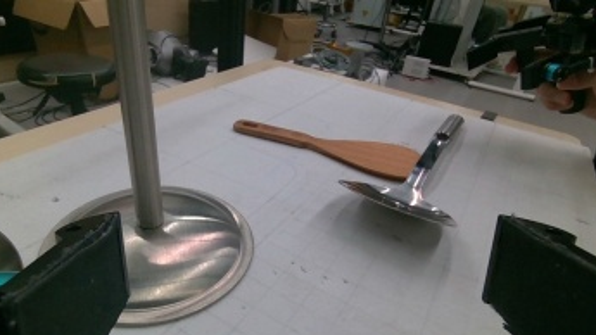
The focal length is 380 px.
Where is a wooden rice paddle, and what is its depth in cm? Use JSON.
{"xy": [386, 159], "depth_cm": 40.9}
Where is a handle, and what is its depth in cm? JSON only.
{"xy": [253, 128], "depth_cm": 44.0}
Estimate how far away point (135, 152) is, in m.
0.227
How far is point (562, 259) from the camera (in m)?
0.070
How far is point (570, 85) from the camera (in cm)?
39.8
